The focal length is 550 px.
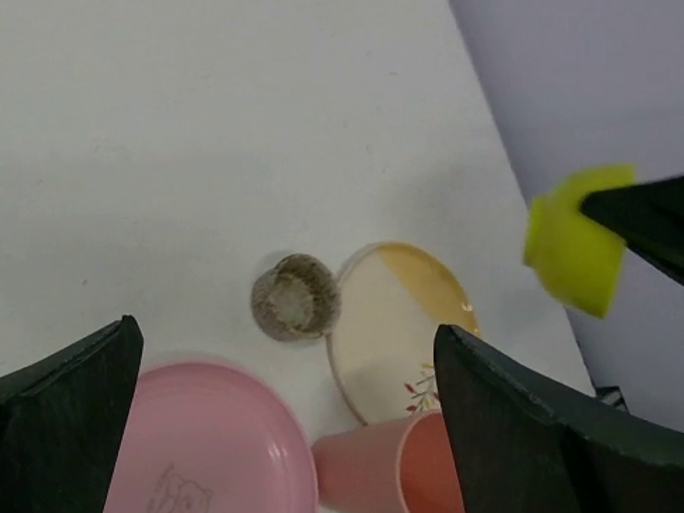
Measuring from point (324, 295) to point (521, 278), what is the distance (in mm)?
342

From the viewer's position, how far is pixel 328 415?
0.481 meters

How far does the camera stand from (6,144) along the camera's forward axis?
37.9cm

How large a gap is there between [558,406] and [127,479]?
34.8 cm

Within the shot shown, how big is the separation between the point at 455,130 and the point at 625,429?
684mm

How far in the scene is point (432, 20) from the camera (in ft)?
2.550

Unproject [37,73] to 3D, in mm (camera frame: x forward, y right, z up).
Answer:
(409, -234, 141)

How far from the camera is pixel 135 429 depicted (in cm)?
37.2

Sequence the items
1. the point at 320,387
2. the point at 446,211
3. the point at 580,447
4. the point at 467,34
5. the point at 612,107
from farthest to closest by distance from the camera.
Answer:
the point at 467,34, the point at 612,107, the point at 446,211, the point at 320,387, the point at 580,447

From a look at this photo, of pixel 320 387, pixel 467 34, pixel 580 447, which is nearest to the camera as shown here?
pixel 580 447

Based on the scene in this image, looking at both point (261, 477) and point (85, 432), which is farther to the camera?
point (261, 477)

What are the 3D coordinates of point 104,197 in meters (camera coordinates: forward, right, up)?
(0.414, -0.183, 0.046)

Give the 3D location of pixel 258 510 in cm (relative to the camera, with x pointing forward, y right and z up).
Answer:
(41.3, -6.4, -19.5)

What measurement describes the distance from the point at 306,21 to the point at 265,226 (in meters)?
0.264

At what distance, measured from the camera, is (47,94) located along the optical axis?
16.10 inches

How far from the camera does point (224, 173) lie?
0.489 m

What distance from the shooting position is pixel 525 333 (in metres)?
0.694

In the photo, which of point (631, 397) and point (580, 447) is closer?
point (580, 447)

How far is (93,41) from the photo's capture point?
446 mm

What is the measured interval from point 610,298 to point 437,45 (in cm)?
50.4

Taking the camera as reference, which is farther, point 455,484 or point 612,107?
point 612,107

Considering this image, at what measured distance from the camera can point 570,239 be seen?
382 mm

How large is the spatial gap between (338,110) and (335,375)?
0.946 ft
